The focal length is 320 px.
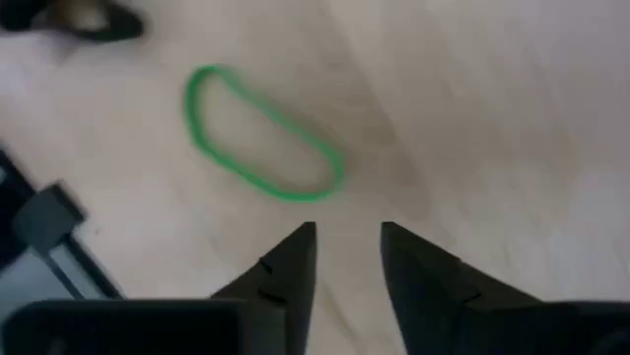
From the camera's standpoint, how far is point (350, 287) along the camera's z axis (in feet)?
0.485

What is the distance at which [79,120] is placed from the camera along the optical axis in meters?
0.158

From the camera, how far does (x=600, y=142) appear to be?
0.100 metres

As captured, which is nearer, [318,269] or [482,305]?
[482,305]

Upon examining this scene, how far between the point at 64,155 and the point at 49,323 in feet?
0.570

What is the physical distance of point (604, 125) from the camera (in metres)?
0.098

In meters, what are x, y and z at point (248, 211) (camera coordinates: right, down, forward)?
(-0.032, 0.015, 0.149)

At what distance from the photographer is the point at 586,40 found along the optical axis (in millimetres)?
92

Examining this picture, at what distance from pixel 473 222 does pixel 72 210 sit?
207 mm

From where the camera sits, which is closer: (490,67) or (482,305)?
(482,305)

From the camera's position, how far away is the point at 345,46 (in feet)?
0.366

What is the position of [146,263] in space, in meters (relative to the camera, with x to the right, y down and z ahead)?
(-0.099, 0.049, 0.182)

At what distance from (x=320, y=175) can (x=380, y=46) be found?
53 millimetres

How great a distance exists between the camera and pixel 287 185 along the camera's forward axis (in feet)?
0.451

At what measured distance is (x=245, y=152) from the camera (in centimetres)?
13.8

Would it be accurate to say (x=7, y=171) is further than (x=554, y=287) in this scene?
Yes

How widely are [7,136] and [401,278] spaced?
0.728 feet
